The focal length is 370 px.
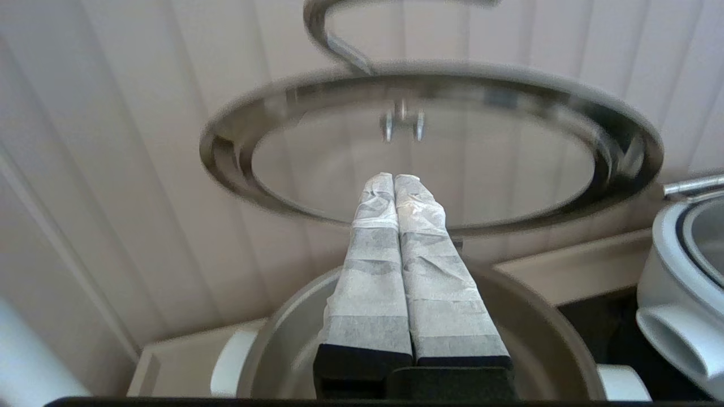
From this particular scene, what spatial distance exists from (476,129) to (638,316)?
269 mm

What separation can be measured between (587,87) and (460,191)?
198 mm

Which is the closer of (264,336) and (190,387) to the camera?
(264,336)

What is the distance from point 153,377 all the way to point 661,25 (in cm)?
76.9

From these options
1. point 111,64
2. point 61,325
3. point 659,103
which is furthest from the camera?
point 659,103

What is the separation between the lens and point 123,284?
0.469 m

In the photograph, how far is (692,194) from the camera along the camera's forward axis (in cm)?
47.6

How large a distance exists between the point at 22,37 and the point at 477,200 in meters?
0.511

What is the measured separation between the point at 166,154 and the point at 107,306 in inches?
9.24

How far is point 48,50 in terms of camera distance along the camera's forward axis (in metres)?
0.334

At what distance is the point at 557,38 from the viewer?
41.4 centimetres

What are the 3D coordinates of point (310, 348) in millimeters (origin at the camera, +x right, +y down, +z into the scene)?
(-64, 171, 449)

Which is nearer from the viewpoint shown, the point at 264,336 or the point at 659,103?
the point at 264,336

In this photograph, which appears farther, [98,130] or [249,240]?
[249,240]

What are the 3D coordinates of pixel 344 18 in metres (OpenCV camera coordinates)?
(-0.018, -0.189, 0.366)

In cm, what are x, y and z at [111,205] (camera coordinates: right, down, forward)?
(-28.4, -0.3, 41.4)

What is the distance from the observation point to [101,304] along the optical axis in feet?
1.532

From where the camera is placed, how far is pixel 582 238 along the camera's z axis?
581mm

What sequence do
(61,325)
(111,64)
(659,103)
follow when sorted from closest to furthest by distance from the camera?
1. (111,64)
2. (61,325)
3. (659,103)

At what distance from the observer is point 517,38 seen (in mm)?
406

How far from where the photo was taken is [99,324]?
18.48 inches

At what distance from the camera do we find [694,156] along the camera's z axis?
0.534m

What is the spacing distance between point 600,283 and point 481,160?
0.259m
